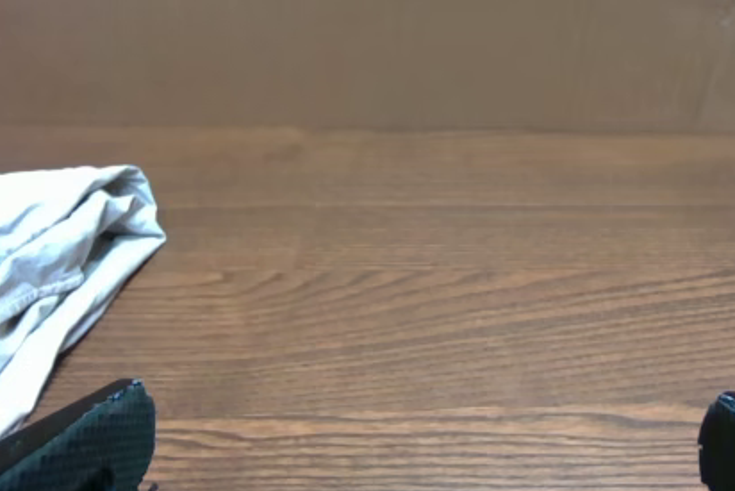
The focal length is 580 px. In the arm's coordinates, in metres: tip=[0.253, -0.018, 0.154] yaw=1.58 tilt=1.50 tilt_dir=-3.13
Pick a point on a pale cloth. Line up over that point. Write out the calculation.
Pale cloth: at (4, 252)
Spot straight below the gripper: below the picture
Offset right in the picture ≈ -0.224 m
Offset up in the picture ≈ 0.189 m
Picture right, in the arm's axes = (cos(yaw), sin(yaw)) = (cos(1.58), sin(1.58)) = (-0.009, 1.000)
Picture up, in the arm's axes = (-sin(yaw), cos(yaw)) = (-1.000, -0.009)
Move = offset right × picture right + offset up × picture up = -0.224 × (-0.009, 1.000) + 0.189 × (-1.000, -0.009) = (-0.187, -0.226) m
Goal = tip + move = (0.253, -0.018) + (-0.187, -0.226) = (0.066, -0.244) m
Distance to move = √((-0.187)² + (-0.226)²) = 0.293 m
Lined up before moving (within 0.02 m)? 0.293 ≥ 0.02, so no
